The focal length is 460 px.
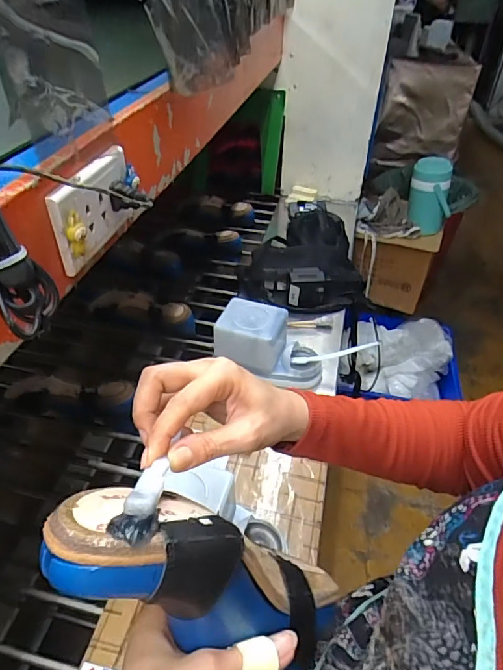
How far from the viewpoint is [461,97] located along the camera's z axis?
2224 millimetres

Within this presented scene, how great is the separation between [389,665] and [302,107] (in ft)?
4.490

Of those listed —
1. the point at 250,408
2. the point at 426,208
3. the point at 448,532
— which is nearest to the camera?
the point at 448,532

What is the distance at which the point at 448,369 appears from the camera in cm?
159.3

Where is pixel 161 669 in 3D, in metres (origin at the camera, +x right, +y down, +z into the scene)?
(-0.047, 0.175, 0.238)

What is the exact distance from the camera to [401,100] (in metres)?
2.195

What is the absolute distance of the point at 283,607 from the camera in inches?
11.50

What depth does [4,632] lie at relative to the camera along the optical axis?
0.769 m

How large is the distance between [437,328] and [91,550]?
1674 mm

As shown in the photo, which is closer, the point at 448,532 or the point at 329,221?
the point at 448,532

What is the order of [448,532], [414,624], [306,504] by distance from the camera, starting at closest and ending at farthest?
[414,624], [448,532], [306,504]

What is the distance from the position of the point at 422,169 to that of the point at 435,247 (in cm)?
25.2

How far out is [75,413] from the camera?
77.2 centimetres

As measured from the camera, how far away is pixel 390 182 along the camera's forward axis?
92.12 inches

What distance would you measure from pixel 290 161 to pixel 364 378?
0.768 metres

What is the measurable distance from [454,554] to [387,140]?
2.416 meters

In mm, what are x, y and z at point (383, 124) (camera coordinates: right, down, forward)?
(656, -1048, 2270)

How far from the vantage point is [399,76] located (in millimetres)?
2134

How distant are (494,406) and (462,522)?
15.6 centimetres

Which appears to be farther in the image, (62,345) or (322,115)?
(322,115)

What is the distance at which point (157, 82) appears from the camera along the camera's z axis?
0.558m

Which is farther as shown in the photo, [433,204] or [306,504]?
[433,204]

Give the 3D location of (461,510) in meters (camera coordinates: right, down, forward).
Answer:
(0.122, 0.102, 0.265)
